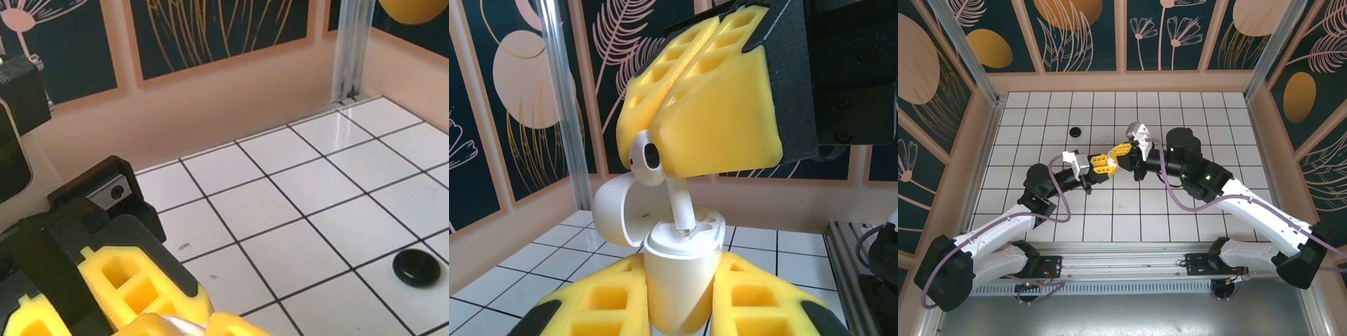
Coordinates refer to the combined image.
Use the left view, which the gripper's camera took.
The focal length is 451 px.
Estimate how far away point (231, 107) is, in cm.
80.8
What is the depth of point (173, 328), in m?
0.08
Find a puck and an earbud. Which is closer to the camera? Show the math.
Puck: at (416, 268), depth ≈ 49.5 cm
Earbud: at (185, 329), depth ≈ 8.3 cm
Compare the depths: 8.3 < 49.5
Closer: earbud
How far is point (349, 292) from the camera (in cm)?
49.8
